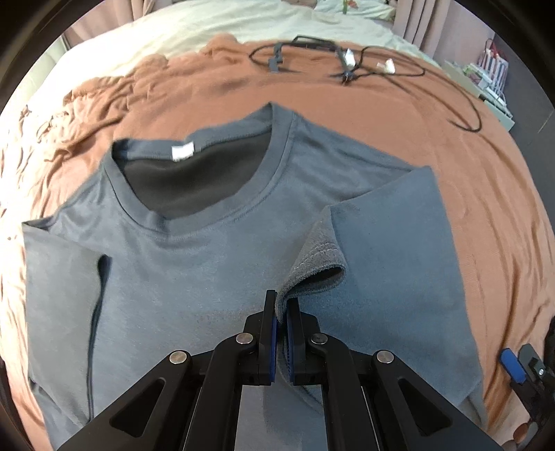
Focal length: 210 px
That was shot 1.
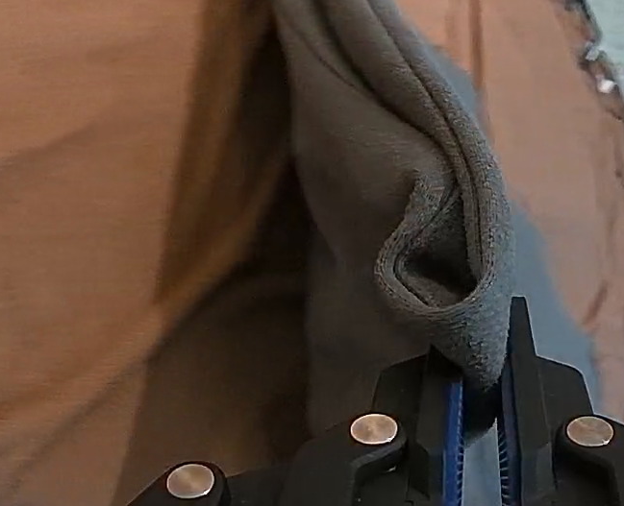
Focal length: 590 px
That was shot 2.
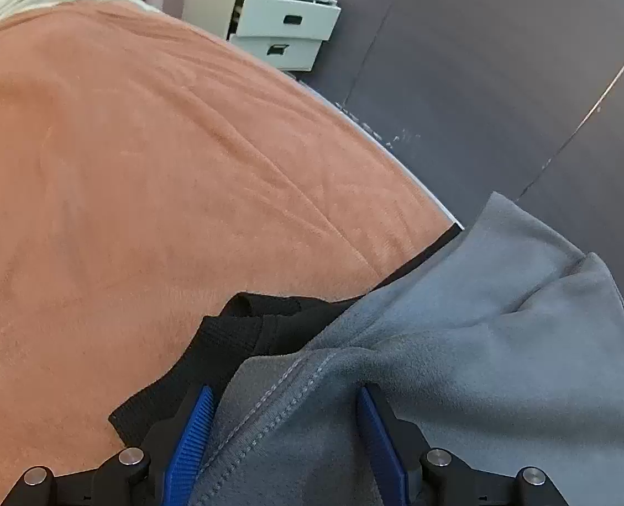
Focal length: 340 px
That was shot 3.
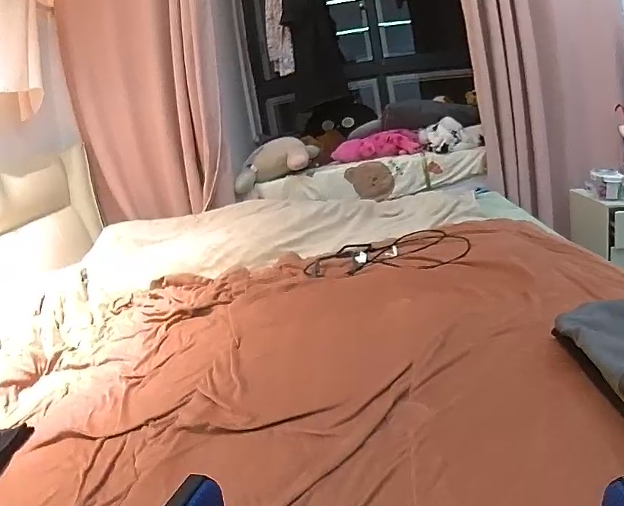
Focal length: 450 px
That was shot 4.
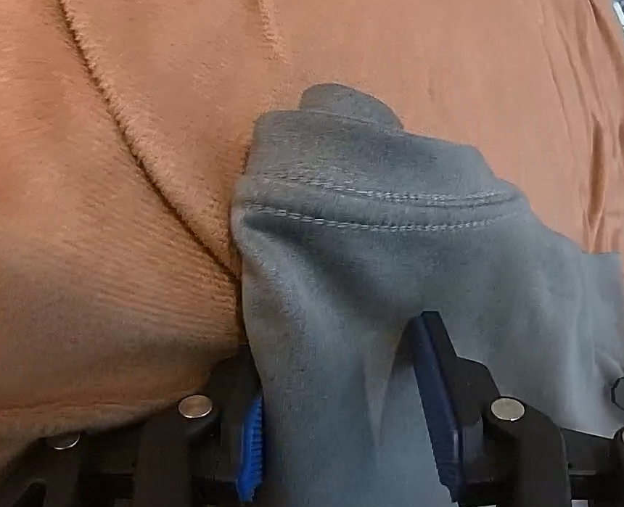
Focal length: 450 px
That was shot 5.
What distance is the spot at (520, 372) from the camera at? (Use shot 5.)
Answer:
The camera is separated from the spot at (520, 372) by 14 cm.
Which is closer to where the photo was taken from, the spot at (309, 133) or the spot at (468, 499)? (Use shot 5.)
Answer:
Of the spot at (309, 133) and the spot at (468, 499), the camera is closer to the spot at (468, 499).
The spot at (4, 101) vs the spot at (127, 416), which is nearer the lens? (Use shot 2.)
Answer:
In the depth comparison of the spot at (4, 101) and the spot at (127, 416), the closer one is the spot at (4, 101).
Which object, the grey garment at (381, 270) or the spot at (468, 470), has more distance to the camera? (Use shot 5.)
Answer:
Between the grey garment at (381, 270) and the spot at (468, 470), the greater distance from the camera belongs to the grey garment at (381, 270).
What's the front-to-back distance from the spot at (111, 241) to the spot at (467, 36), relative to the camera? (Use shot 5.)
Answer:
Subtracting the depth of the spot at (111, 241) from that of the spot at (467, 36) gives 12 cm.
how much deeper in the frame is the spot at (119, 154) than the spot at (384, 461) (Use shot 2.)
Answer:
Taking the spot at (384, 461) as the reference, the spot at (119, 154) is farther away by 13 cm.
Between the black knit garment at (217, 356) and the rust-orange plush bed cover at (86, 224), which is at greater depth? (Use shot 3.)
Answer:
Of the black knit garment at (217, 356) and the rust-orange plush bed cover at (86, 224), the camera is farther from the rust-orange plush bed cover.
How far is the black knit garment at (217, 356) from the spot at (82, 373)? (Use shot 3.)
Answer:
The segment joining the black knit garment at (217, 356) and the spot at (82, 373) has a length of 7 cm.
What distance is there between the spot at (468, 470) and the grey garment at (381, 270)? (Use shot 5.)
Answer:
In the real scene, the spot at (468, 470) and the grey garment at (381, 270) are separated by 5 cm, point to point.
